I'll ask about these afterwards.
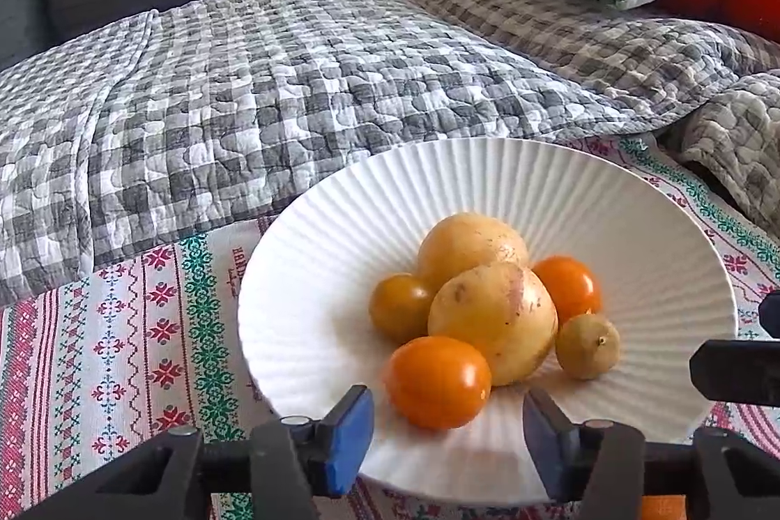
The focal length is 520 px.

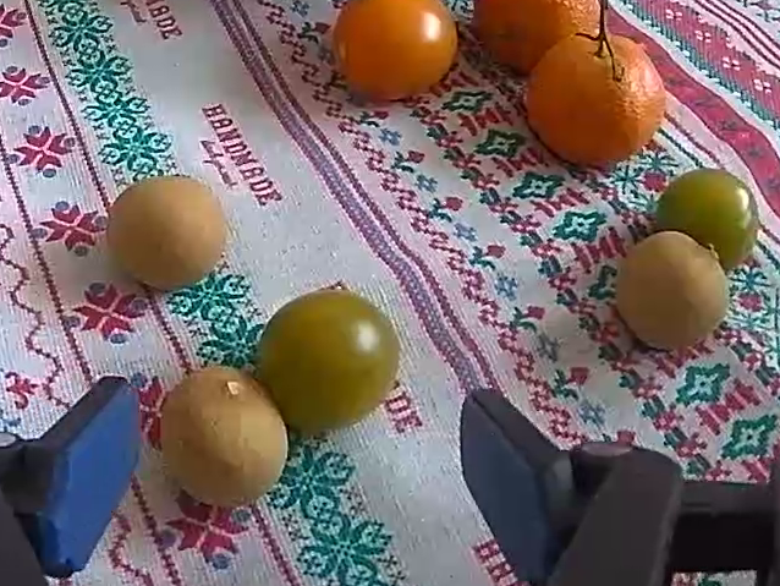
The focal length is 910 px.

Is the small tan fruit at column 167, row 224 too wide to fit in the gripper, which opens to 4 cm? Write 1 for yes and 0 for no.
0
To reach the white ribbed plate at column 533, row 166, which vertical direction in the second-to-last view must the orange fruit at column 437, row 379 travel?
up
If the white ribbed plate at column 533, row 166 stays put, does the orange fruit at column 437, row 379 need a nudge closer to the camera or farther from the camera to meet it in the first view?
farther
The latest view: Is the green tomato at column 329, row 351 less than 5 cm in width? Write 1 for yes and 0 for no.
1
